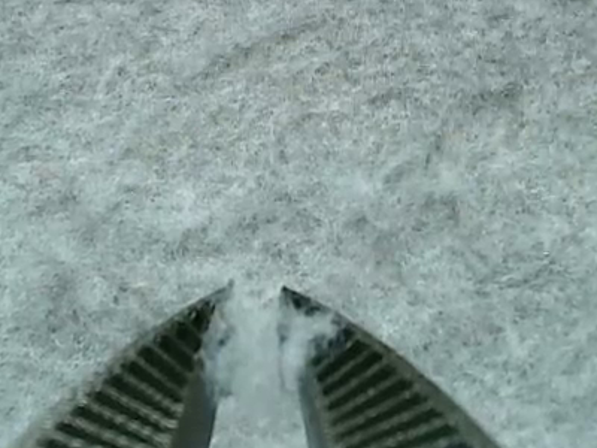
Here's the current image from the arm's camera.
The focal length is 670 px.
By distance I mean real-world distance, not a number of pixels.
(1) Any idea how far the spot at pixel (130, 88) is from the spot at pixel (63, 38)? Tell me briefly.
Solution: Approximately 3.1 cm.
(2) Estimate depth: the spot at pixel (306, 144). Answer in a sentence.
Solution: I'd estimate 18.9 cm.
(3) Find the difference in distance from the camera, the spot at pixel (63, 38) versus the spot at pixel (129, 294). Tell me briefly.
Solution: Looks like 3.4 cm.
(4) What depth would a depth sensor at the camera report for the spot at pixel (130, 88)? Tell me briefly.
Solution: 19.8 cm, roughly.
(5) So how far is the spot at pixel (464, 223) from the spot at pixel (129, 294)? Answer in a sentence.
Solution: The distance is about 9.0 cm.
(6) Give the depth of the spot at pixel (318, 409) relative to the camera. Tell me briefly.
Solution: Roughly 10.4 cm.
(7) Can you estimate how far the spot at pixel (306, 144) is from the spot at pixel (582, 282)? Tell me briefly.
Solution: Roughly 8.0 cm in a straight line.
